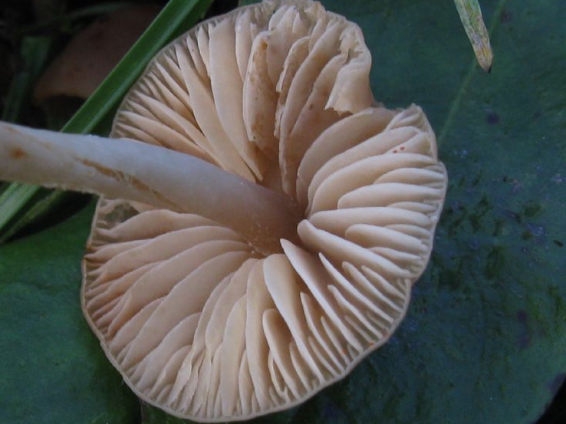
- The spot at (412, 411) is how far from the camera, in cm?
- roughly 9.9 cm
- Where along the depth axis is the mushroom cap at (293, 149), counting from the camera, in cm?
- roughly 10.2 cm
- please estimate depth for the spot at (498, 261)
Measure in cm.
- roughly 10.2 cm
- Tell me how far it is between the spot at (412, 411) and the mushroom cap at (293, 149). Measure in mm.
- roughly 24 mm
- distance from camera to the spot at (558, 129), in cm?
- roughly 10.3 cm
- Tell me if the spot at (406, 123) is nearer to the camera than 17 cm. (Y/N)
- Y
